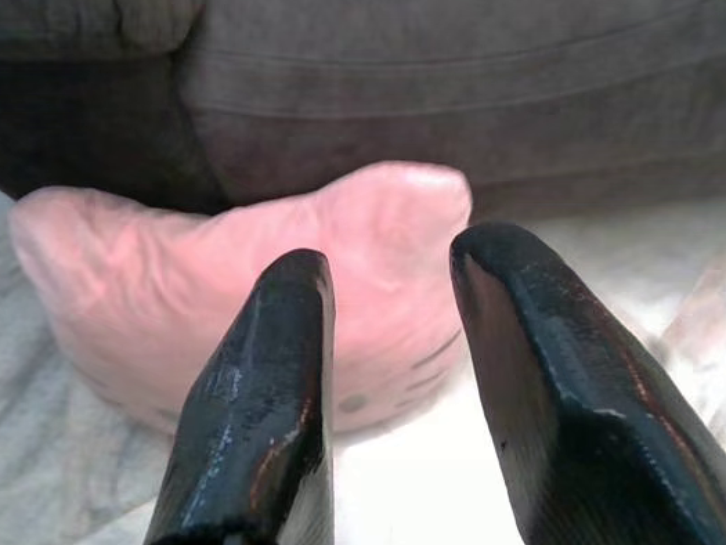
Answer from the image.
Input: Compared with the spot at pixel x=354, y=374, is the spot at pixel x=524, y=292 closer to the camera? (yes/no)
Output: Yes.
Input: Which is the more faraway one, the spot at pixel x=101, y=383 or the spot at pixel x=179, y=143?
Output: The spot at pixel x=101, y=383.
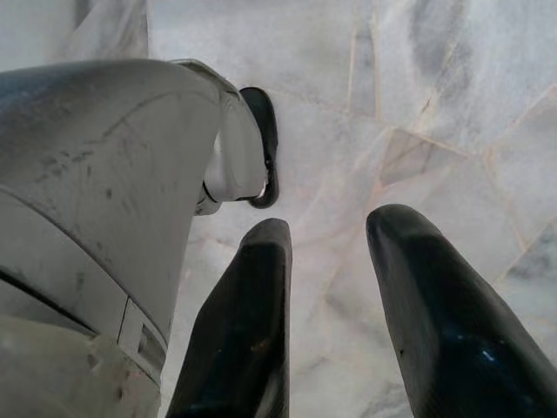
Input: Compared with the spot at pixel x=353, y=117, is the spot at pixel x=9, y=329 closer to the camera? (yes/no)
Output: Yes.
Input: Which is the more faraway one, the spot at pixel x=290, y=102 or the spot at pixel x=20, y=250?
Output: The spot at pixel x=290, y=102.
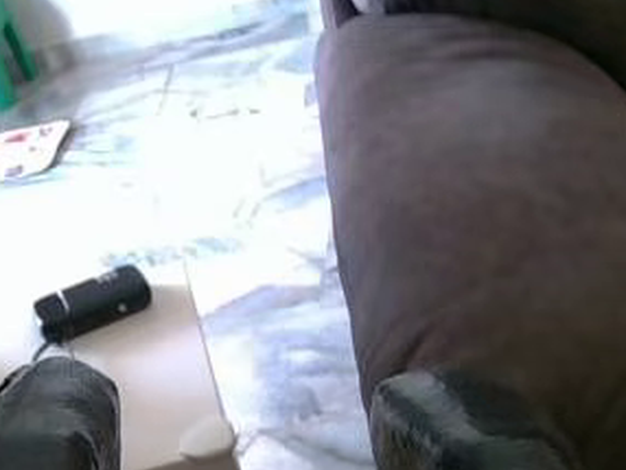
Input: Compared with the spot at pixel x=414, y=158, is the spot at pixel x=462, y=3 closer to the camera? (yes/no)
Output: No.
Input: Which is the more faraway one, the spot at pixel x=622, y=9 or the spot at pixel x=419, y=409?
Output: The spot at pixel x=622, y=9.
